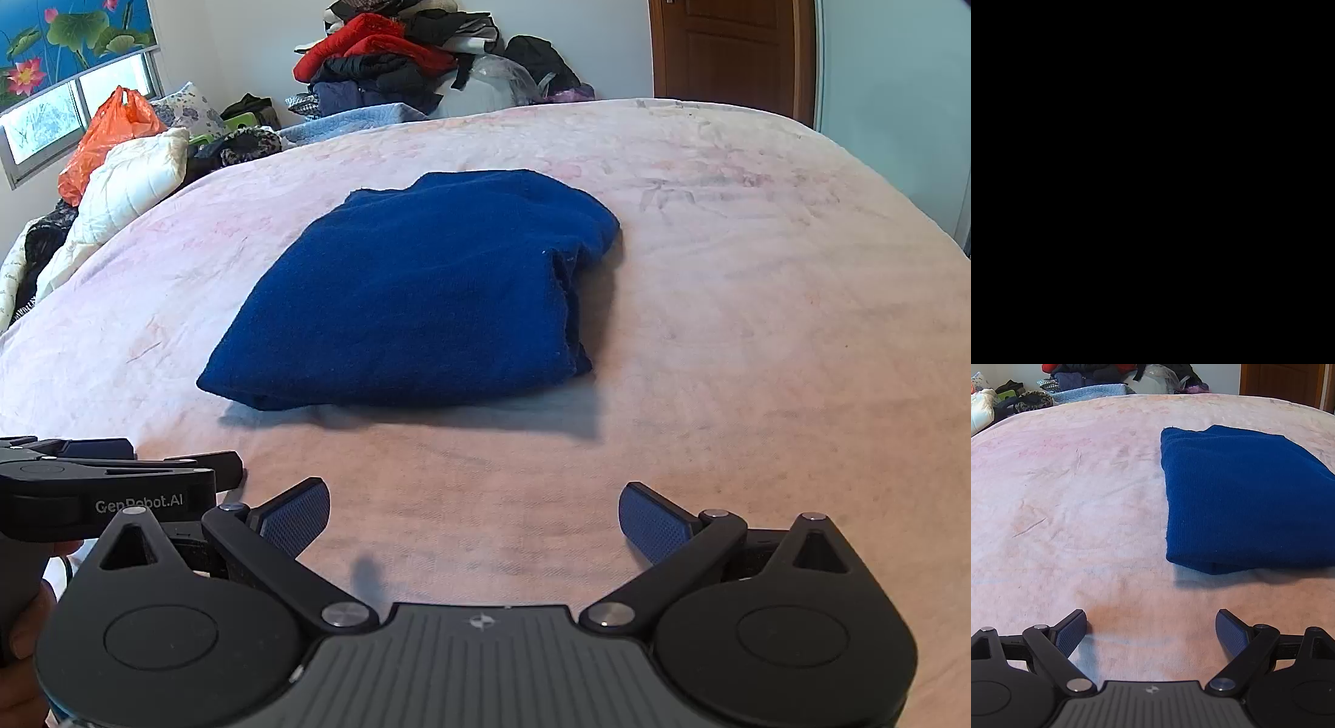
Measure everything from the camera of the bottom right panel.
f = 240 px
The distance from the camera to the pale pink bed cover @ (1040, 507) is 9.9 in.
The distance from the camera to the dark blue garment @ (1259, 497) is 7.6 in.
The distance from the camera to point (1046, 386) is 53.6 in.
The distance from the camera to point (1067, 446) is 14.6 in.
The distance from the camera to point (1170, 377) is 62.4 in.
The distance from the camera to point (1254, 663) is 2.6 in.
